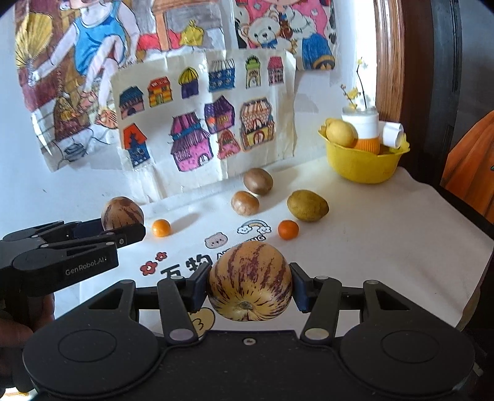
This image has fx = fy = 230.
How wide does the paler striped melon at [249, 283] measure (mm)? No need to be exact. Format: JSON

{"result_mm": 44}

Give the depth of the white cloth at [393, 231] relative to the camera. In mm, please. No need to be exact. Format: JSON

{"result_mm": 356}

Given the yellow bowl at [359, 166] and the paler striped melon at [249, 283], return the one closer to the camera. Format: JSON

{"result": "paler striped melon"}

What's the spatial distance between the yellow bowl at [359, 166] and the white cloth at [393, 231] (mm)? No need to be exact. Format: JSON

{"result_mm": 151}

